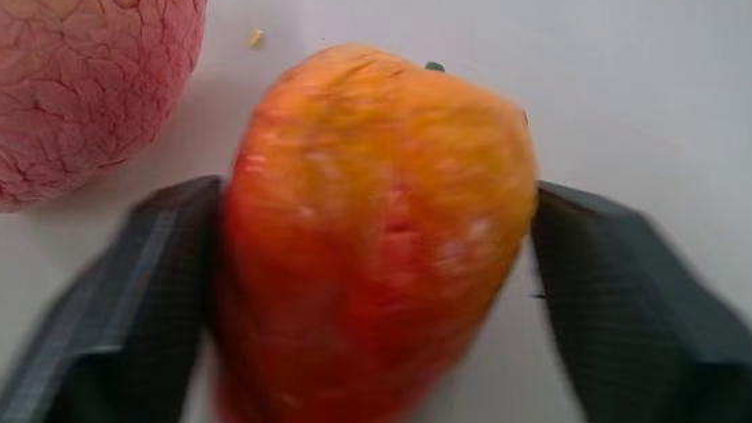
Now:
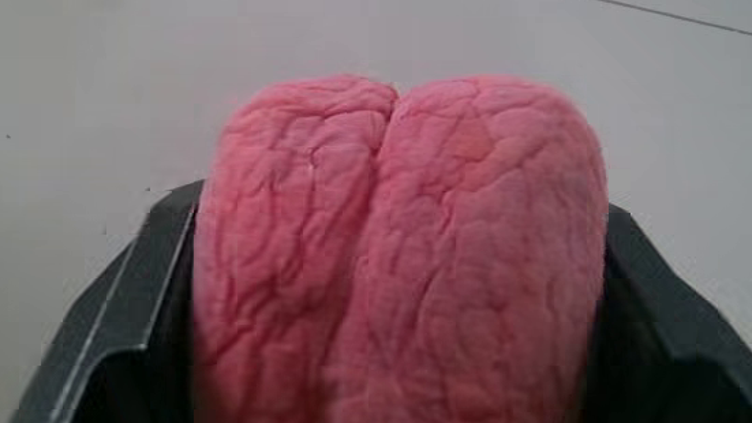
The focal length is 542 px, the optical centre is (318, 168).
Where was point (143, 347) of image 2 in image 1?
on the gripper
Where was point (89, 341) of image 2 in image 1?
on the gripper
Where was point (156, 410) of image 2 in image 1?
on the gripper
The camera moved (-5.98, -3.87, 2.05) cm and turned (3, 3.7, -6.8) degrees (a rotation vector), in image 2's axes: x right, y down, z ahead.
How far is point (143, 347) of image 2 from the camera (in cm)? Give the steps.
In image 1: it moves with the camera, so can't triangulate
Depth by eye ≈ 5.4 cm
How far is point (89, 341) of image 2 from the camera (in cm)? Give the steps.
In image 1: it moves with the camera, so can't triangulate
Depth by eye ≈ 5.6 cm
